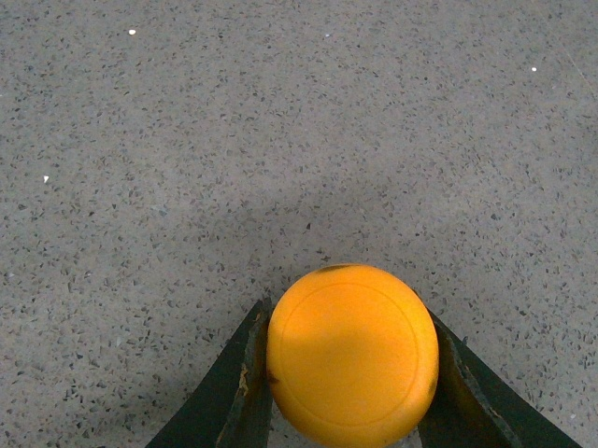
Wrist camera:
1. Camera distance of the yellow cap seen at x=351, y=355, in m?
It's about 0.077 metres away.
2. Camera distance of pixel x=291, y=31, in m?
It's about 0.206 metres away.
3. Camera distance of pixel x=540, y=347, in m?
It's about 0.155 metres away.
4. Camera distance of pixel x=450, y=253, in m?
It's about 0.166 metres away.
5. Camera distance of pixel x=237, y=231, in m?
It's about 0.158 metres away.
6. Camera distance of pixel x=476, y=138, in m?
It's about 0.193 metres away.
